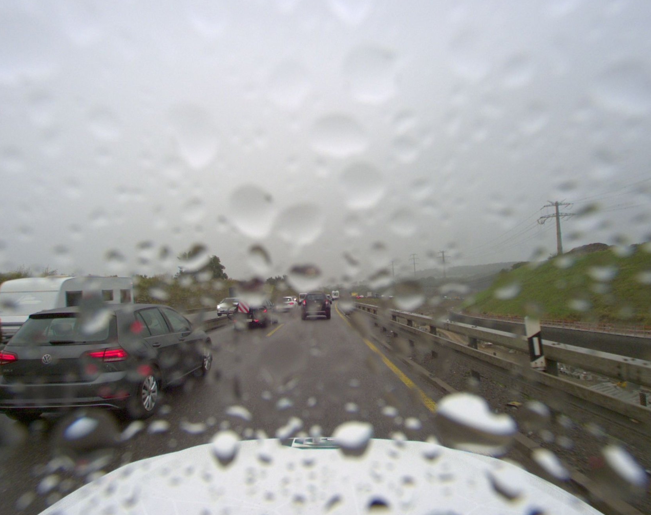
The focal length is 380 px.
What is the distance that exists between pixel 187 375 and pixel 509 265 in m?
5.45

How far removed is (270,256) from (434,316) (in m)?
10.2

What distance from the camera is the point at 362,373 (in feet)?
23.3

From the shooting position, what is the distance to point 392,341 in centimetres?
1083

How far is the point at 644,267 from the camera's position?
71227 millimetres

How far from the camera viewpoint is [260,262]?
16.8 m

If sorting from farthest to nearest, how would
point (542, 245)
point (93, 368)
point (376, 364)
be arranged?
point (376, 364)
point (542, 245)
point (93, 368)

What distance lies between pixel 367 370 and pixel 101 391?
15.7 ft

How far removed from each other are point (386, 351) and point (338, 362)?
1659 millimetres

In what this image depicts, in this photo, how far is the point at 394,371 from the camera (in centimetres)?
705

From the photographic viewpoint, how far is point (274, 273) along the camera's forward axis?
17027 millimetres

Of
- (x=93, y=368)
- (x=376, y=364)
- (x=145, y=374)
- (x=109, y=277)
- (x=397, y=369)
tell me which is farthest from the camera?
(x=109, y=277)

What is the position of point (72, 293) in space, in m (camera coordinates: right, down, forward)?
(-9.52, 1.35, 13.81)

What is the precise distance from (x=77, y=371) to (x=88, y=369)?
11cm

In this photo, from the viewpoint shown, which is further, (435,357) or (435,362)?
(435,357)

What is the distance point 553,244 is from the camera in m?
4.09

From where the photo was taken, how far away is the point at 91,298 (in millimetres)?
15692

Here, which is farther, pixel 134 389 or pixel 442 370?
pixel 442 370

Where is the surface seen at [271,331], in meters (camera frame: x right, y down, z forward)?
(-2.31, 3.07, 15.75)

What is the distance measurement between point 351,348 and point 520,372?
21.8ft

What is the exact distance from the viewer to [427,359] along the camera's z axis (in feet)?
26.1

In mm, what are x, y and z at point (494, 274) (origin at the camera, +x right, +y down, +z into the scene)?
(1831, 192, 4280)
